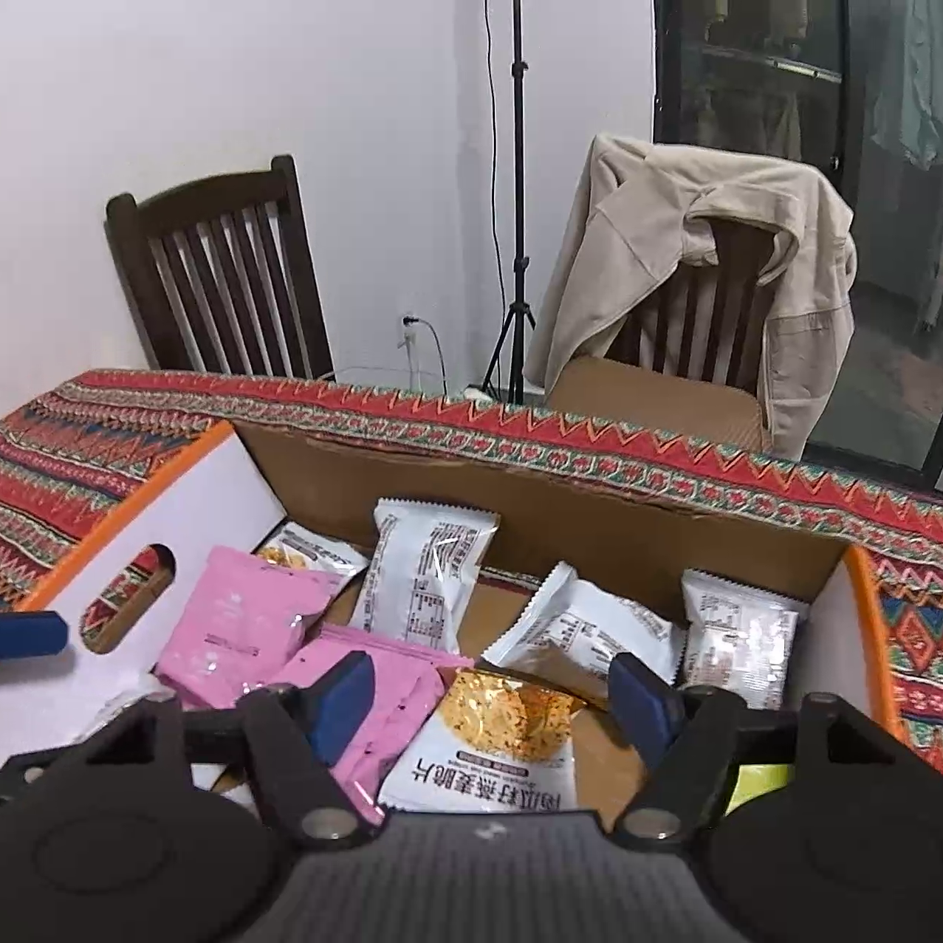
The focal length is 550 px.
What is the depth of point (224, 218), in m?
0.71
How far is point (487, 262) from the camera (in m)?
1.58
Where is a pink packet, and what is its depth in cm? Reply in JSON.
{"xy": [247, 614], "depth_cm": 22.2}
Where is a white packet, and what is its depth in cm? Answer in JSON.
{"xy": [419, 581], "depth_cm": 24.1}
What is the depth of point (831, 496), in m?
0.33
